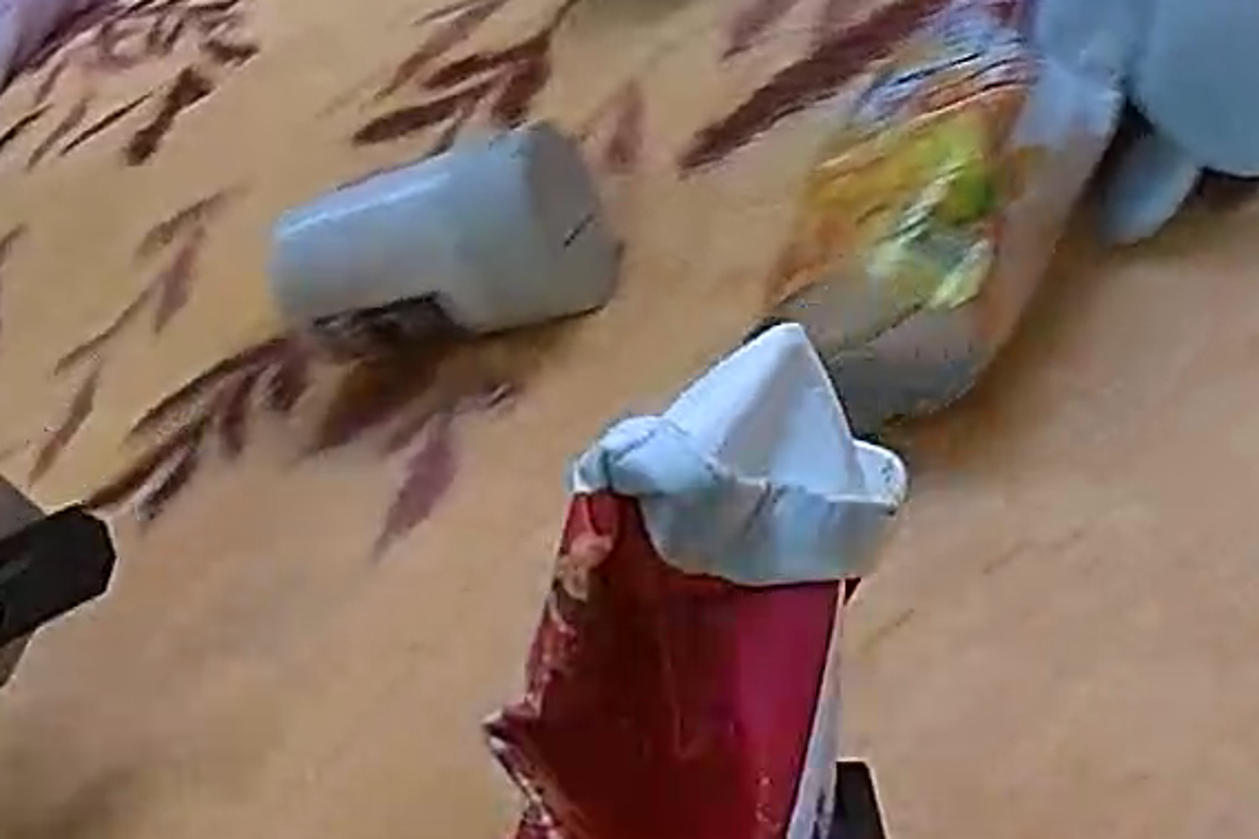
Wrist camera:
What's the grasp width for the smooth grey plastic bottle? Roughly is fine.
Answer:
0.04 m
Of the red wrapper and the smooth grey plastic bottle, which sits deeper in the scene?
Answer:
the smooth grey plastic bottle
